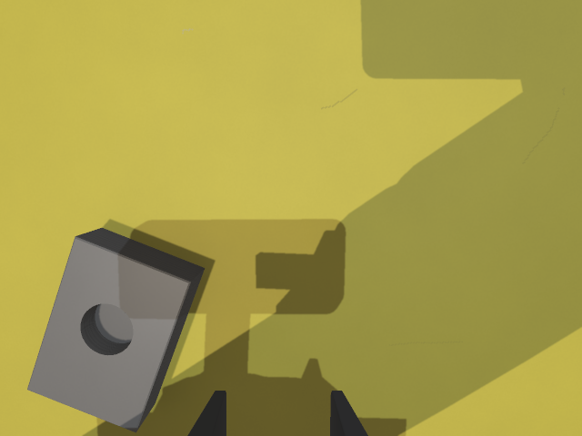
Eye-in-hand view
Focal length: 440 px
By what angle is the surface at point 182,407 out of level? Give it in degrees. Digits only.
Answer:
0
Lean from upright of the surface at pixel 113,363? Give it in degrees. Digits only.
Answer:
90
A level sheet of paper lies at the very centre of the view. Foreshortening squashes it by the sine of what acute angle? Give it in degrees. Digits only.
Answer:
81
